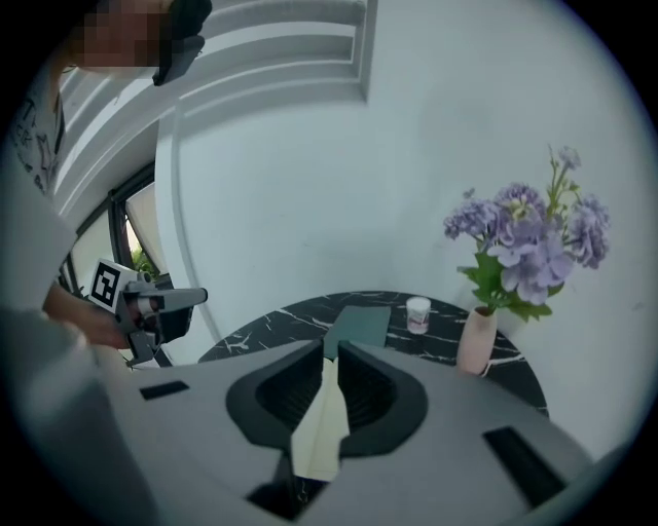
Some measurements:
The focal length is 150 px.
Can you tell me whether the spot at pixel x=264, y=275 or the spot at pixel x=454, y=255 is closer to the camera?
the spot at pixel x=454, y=255
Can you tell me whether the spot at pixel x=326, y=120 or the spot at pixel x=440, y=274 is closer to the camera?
the spot at pixel x=440, y=274
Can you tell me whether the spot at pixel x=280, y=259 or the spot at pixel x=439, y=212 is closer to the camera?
the spot at pixel x=439, y=212
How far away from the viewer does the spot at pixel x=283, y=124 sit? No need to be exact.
approx. 520 millimetres
